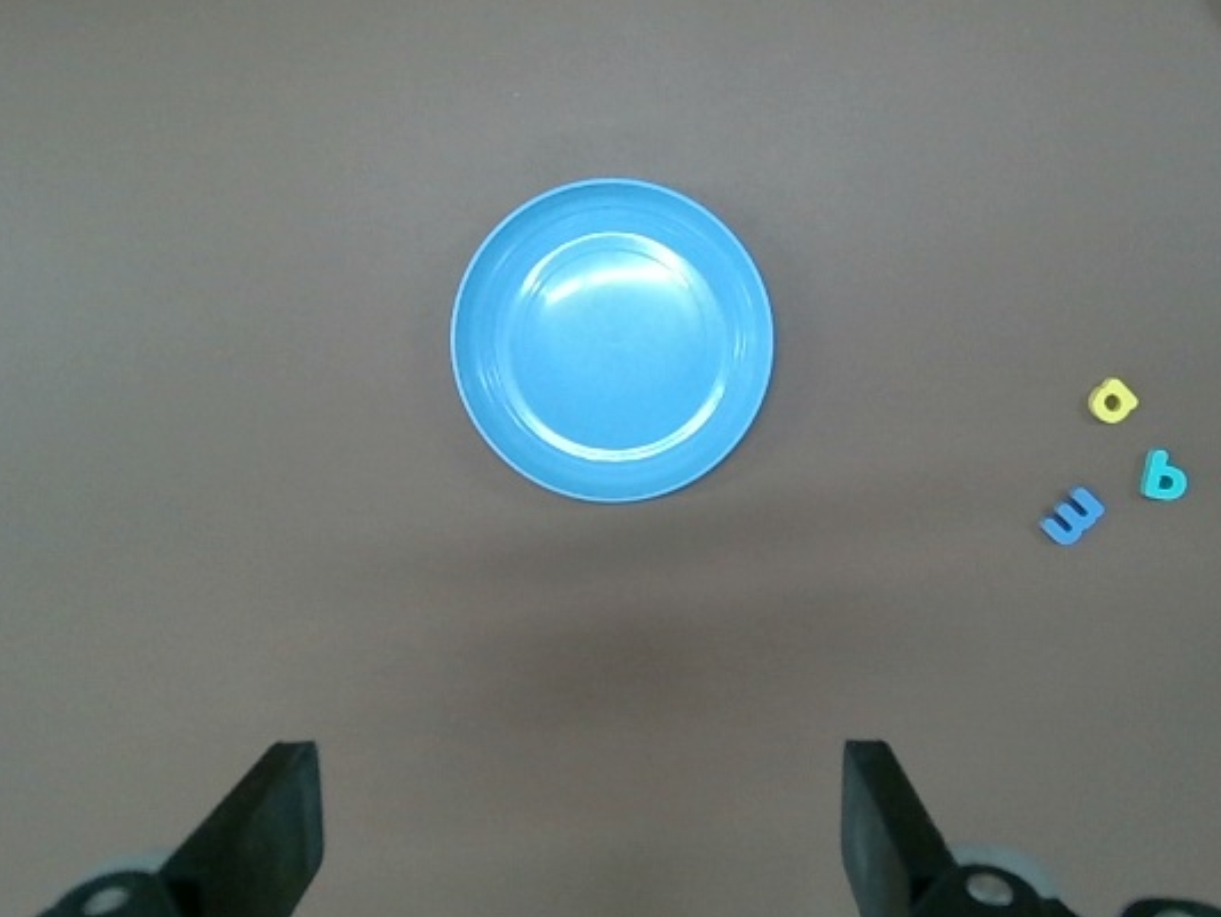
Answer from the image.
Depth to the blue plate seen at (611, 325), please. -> That's 56 centimetres.
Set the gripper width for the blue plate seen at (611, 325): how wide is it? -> I'd say 20 centimetres.
